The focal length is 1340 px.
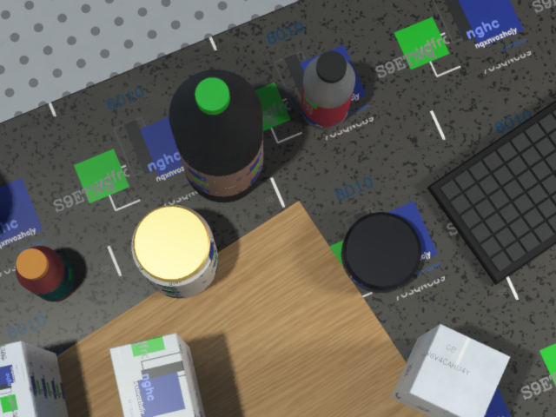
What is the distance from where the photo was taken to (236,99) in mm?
1214

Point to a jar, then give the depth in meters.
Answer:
(175, 251), 1.319 meters

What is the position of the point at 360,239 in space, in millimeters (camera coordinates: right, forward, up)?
(89, 1436, -33)

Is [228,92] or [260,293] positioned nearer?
[228,92]

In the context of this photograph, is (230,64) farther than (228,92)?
Yes

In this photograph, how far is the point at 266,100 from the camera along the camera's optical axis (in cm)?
149.8

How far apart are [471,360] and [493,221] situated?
24.6 cm

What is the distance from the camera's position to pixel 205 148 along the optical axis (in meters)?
1.237

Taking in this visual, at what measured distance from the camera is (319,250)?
57.84 inches

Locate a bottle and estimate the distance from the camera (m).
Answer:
(45, 274), 1.330 m

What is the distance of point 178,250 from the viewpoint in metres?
1.319

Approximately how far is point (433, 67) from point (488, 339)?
1.015 feet

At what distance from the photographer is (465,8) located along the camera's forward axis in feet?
4.976

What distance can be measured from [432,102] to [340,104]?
0.512ft

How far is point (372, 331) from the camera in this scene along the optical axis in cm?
145.5

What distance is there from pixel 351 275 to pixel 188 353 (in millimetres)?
195

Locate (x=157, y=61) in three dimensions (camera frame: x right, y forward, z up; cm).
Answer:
(-13.5, 150.4, 16.5)

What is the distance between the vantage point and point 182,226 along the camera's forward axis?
132.3 cm
